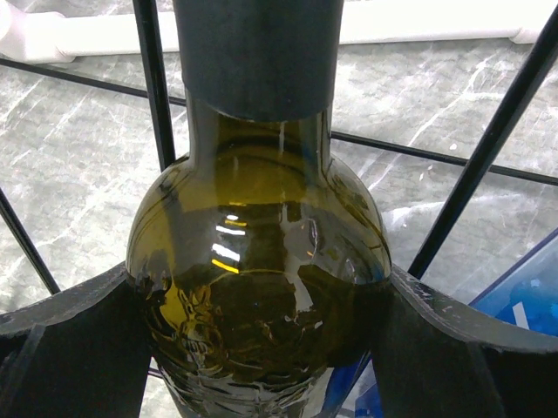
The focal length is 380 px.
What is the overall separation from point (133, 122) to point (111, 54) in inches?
2.01

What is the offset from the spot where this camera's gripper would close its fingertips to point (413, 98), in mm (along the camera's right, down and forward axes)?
(99, -95, 111)

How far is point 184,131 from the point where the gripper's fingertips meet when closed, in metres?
0.17

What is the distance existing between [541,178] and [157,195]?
0.850ft

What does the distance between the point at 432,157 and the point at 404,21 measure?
0.09m

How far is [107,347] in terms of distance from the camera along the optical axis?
9.2 cm

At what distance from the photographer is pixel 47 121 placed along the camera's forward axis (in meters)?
0.29

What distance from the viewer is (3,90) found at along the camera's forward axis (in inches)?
11.76

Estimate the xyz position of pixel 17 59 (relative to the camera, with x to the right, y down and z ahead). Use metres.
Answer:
(-0.191, -0.110, 0.275)

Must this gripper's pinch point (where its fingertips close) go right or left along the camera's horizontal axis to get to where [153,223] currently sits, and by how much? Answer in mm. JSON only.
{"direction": "left", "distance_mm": 24}

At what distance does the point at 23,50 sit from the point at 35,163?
0.273ft

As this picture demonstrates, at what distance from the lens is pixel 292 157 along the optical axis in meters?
0.07

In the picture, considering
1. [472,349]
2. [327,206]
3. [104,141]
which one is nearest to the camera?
[472,349]

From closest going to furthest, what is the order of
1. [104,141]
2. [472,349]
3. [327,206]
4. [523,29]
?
[472,349] → [327,206] → [523,29] → [104,141]

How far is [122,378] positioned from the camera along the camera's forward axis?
101 millimetres

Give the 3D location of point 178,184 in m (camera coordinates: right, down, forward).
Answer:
(-0.023, -0.006, 0.085)

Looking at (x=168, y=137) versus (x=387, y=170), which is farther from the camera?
(x=387, y=170)

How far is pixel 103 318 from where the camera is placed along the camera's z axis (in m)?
0.09

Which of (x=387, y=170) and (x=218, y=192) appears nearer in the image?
(x=218, y=192)

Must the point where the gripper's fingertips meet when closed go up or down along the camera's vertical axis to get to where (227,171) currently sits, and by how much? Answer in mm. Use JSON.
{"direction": "up", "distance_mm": 26}

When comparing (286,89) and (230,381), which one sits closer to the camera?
(286,89)

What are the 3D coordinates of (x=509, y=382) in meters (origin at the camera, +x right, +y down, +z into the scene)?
(0.033, 0.025, 0.053)

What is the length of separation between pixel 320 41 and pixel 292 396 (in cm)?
8.4

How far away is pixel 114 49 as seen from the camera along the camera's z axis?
27.1 centimetres

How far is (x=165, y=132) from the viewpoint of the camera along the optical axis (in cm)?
10.7

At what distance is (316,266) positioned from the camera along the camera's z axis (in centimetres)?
8.3

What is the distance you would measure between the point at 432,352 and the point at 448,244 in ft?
0.65
